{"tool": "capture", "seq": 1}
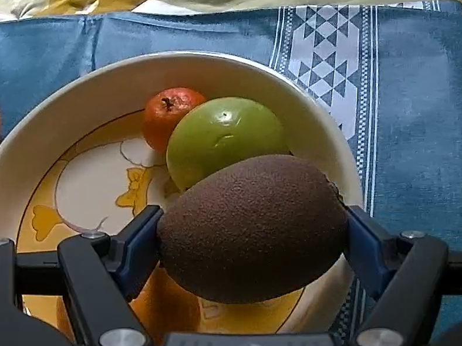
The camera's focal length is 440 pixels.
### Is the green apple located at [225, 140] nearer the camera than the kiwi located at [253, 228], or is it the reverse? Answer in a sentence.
It's the kiwi.

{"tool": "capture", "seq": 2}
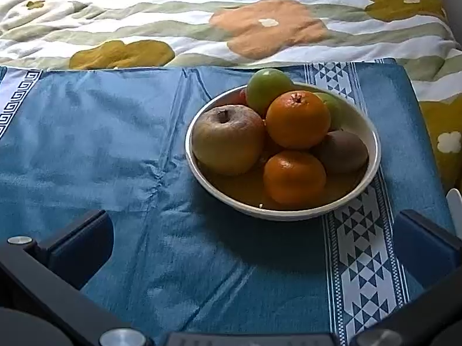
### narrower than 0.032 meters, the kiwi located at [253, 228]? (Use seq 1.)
no

